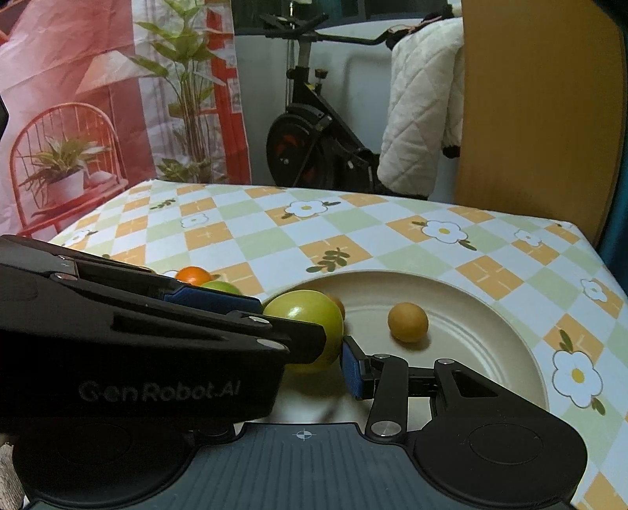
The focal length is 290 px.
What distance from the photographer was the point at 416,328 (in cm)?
17.2

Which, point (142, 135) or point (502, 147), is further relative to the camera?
point (142, 135)

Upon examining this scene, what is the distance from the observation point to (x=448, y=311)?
18.7 centimetres

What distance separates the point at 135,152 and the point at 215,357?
104.2cm

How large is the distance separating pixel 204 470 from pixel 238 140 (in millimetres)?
1187

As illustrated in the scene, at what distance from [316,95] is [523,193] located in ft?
3.004

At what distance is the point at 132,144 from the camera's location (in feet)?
2.633

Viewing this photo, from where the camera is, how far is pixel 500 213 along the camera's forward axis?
0.354 metres

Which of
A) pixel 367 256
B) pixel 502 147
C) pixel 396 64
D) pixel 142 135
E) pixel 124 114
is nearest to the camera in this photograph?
pixel 367 256

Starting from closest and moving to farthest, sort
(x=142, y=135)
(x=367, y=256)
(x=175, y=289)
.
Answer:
1. (x=175, y=289)
2. (x=367, y=256)
3. (x=142, y=135)

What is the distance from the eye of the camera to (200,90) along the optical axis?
2.833 feet

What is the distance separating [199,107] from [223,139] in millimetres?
166

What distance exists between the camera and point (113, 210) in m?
0.467

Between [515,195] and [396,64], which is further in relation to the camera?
[396,64]

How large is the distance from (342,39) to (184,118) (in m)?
0.758

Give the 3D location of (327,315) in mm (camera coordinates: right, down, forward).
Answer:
(12, 19, 133)

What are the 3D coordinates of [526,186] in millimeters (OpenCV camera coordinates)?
(392, -155, 385)

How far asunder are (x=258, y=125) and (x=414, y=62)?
3.482ft

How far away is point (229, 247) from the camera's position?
315 mm

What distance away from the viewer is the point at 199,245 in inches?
12.76

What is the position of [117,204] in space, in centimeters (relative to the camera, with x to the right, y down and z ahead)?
(-36.9, -13.9, 49.0)

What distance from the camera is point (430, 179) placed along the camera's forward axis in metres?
0.689

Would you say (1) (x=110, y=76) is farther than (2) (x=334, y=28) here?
No
